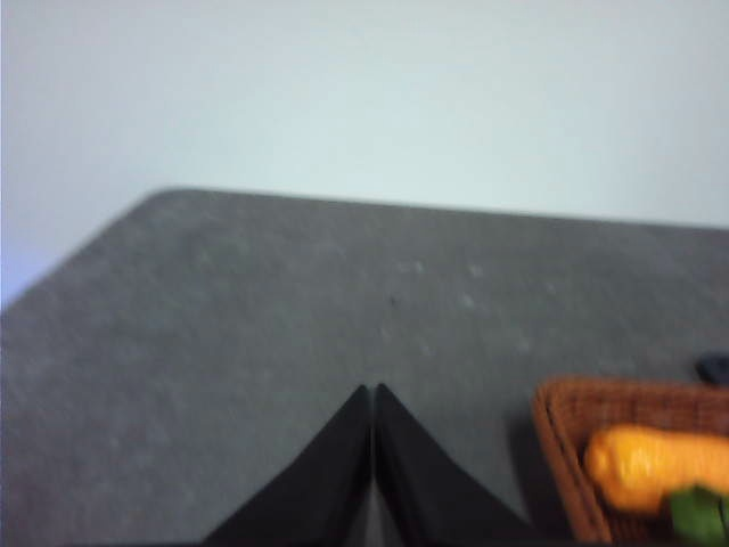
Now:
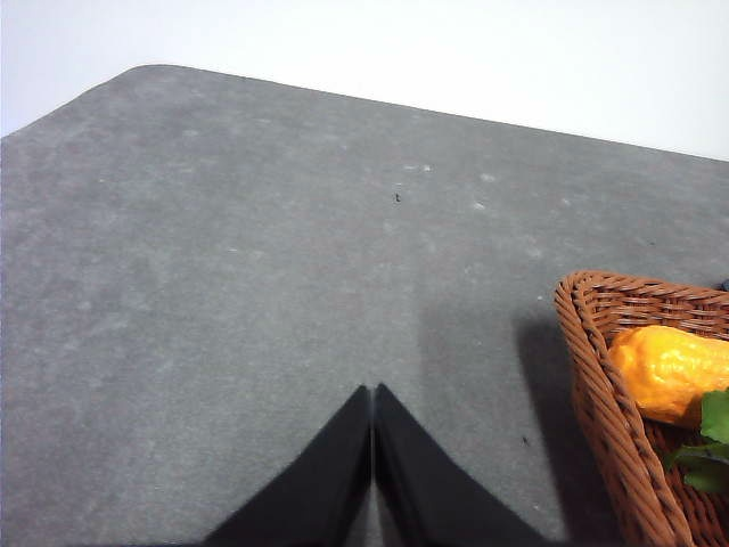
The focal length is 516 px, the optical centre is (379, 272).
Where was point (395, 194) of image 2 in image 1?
[390, 298]
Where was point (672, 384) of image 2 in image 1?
[642, 483]
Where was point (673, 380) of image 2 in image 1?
[643, 479]
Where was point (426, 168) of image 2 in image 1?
[418, 267]
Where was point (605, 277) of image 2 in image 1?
[577, 380]
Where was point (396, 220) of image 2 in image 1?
[392, 325]
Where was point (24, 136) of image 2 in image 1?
[54, 277]
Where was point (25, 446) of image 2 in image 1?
out of view
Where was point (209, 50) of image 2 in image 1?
[216, 174]
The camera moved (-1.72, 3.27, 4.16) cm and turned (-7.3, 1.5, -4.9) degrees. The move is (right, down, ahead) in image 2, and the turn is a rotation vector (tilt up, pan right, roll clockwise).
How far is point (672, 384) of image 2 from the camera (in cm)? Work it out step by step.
Same point in image 1: (642, 483)
Lens distortion: small
Corrected for the turn = (642, 483) rotated by (7.3, -1.5, 4.9) degrees = (599, 427)
Shift in x = 599 - 672 = -73 px
Pixels from centre = 599 - 379 = 220 px
Depth = (focal length * move right - pixels from centre * move ahead) / shift = (516 * (-1.72) - 220 * 4.16) / (-73) = (-887.52 - 915.2) / (-73) = -1802.72 / (-73) = 24.7 cm
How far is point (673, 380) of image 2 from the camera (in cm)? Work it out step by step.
Same point in image 1: (643, 479)
Lens distortion: small
Corrected for the turn = (643, 479) rotated by (7.3, -1.5, 4.9) degrees = (600, 424)
Shift in x = 600 - 673 = -73 px
Pixels from centre = 600 - 379 = 221 px
Depth = (focal length * move right - pixels from centre * move ahead) / shift = (516 * (-1.72) - 221 * 4.16) / (-73) = (-887.52 - 919.36) / (-73) = -1806.88 / (-73) = 24.8 cm
